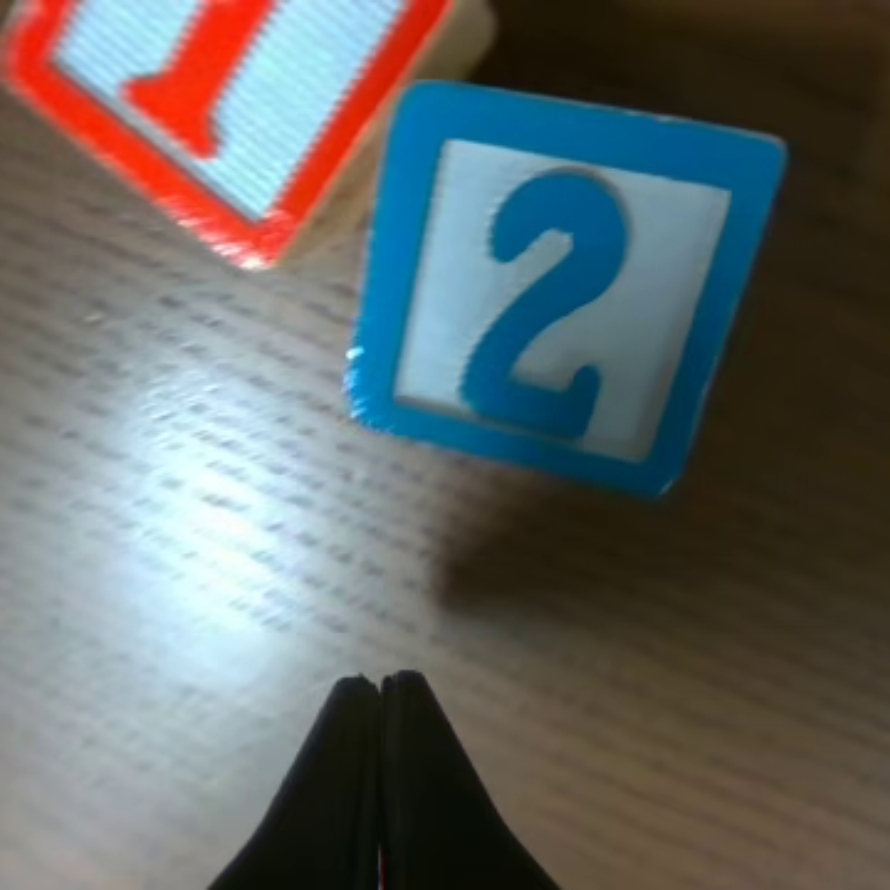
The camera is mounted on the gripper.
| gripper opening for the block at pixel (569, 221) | 1.2 in |
